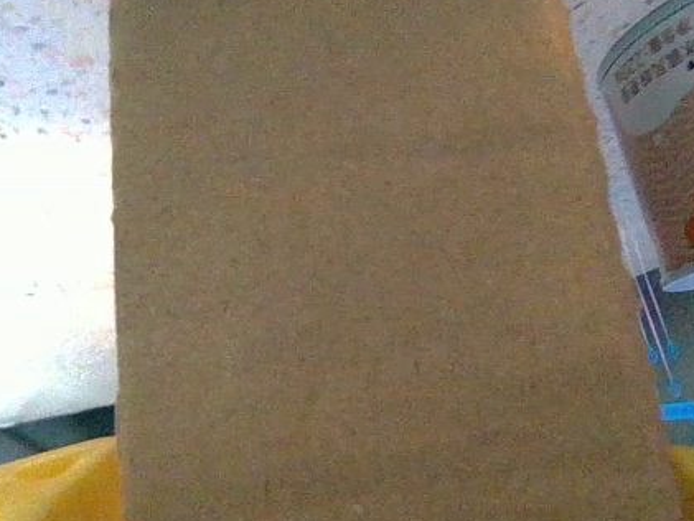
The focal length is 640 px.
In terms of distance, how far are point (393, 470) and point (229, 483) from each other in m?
0.016

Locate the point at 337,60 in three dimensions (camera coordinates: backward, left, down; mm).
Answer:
(-69, 1, -22)

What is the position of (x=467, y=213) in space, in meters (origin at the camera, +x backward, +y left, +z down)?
(-0.066, -0.013, -0.005)

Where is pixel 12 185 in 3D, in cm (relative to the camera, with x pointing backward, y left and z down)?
(-17.1, 8.7, -2.0)

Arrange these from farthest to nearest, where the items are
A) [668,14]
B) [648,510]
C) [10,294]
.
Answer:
1. [10,294]
2. [668,14]
3. [648,510]

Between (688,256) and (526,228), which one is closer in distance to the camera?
(526,228)

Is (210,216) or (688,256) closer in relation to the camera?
(210,216)

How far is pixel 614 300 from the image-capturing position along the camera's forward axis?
2.51 inches

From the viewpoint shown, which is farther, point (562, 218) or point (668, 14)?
point (668, 14)

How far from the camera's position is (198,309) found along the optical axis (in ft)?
0.215

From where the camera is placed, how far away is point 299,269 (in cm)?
6.6

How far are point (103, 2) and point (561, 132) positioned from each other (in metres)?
0.084

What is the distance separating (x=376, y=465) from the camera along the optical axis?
0.063 m

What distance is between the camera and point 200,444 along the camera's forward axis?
6.4cm

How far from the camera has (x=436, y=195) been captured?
66mm

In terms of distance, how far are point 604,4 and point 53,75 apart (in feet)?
0.391

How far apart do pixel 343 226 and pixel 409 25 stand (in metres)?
0.023

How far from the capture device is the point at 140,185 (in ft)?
0.221

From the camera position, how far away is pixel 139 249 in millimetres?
67

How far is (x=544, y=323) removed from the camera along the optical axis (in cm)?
6.4

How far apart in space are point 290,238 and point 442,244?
0.016 meters

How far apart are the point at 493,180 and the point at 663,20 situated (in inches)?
4.39

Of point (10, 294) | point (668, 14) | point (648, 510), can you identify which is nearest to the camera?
point (648, 510)
